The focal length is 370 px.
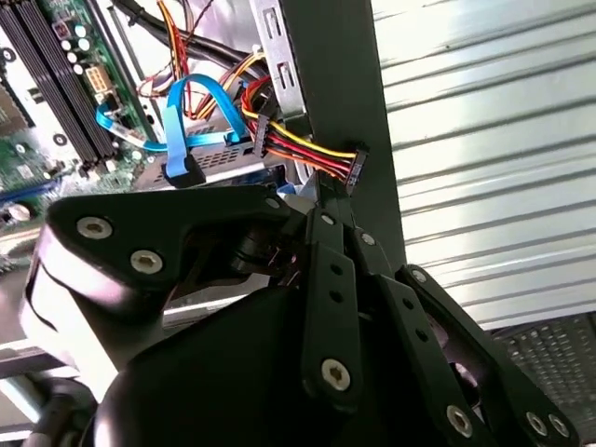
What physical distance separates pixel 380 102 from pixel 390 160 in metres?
0.03

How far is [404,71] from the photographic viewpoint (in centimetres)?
32.9

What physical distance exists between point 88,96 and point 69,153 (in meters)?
0.06

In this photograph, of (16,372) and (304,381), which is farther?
(16,372)

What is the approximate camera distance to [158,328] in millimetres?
76

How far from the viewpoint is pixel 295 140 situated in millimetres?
175

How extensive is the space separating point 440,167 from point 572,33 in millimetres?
153

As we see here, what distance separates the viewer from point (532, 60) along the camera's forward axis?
32.6 centimetres

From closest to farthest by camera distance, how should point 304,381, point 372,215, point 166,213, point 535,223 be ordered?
point 304,381 → point 166,213 → point 372,215 → point 535,223

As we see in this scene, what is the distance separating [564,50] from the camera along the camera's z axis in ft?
1.05

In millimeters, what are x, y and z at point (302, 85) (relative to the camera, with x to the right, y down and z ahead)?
(2, -63, 168)

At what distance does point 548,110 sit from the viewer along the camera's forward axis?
34.9cm

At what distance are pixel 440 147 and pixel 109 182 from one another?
1.085ft

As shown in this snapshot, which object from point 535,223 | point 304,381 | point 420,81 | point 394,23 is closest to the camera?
point 304,381

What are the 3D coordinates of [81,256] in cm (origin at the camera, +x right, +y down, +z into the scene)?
(-3.9, 0.6, 6.6)

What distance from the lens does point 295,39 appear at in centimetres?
15.7

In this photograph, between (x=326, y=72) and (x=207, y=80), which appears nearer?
(x=326, y=72)

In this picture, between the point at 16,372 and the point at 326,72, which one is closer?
the point at 326,72

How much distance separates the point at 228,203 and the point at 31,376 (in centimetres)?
61.0

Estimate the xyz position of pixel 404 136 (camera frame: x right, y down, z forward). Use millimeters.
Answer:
(106, -84, 362)

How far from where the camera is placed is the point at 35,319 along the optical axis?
77 mm

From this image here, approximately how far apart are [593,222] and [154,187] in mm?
467

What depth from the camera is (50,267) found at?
0.227ft
